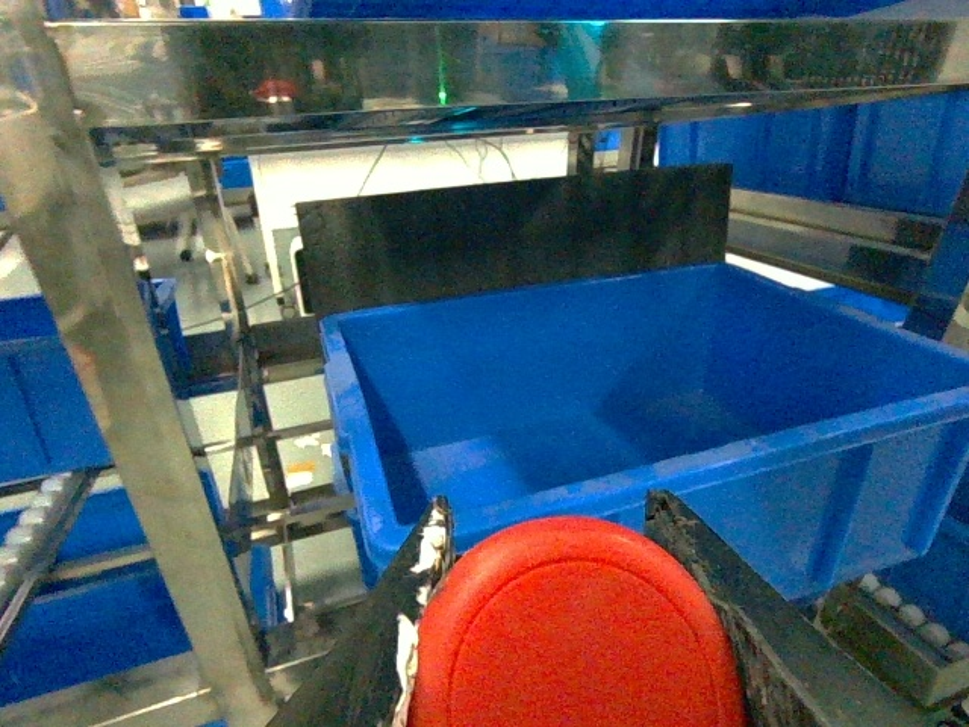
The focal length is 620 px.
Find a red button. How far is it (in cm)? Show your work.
Pixel: (576, 636)
Opposite edges: (420, 621), (718, 621)
Span in pixels = 718 - 420 = 298 px
Real span ≈ 3.4 cm
Depth = focal length · real span / span in pixels = 620 · 3.4 / 298 = 7.1 cm
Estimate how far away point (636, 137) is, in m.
1.014
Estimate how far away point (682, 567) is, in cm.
7.5
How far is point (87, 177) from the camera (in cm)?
24.5
